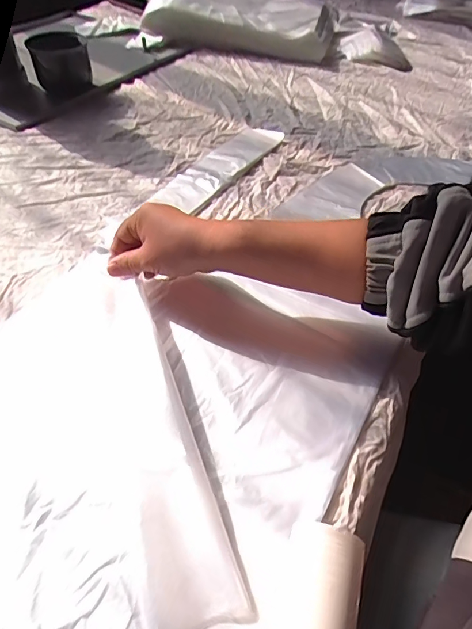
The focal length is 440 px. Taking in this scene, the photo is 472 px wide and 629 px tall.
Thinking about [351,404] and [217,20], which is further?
[217,20]

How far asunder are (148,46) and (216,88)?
24.3cm

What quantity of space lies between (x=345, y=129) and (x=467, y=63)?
1.500ft

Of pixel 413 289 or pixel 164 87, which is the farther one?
pixel 164 87

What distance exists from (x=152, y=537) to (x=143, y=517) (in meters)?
0.01

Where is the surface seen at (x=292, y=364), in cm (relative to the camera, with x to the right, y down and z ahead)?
(4.9, 4.4, 38.2)

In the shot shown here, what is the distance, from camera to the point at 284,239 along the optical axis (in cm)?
34.6

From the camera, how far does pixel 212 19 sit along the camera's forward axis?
856 mm

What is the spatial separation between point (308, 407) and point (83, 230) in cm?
31.6

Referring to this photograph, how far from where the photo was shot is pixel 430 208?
0.29 m

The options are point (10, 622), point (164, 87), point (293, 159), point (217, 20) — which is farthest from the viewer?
point (217, 20)

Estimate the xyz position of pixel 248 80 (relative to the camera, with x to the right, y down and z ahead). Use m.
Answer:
(0.024, -0.423, 0.794)

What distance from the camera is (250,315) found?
41.9cm

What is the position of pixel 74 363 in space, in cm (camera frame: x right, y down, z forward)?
(-13.4, 4.1, 37.2)

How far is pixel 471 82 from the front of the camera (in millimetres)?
829

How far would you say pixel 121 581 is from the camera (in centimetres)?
26.9

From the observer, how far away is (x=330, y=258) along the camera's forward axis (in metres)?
0.34

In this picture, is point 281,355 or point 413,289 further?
point 281,355

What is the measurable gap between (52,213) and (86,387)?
25.9 cm

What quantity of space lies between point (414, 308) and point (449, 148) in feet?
1.46

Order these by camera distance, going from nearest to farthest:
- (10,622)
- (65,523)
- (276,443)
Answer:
(10,622) < (65,523) < (276,443)

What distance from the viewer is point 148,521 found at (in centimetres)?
28.5

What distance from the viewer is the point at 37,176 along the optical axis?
0.57 metres
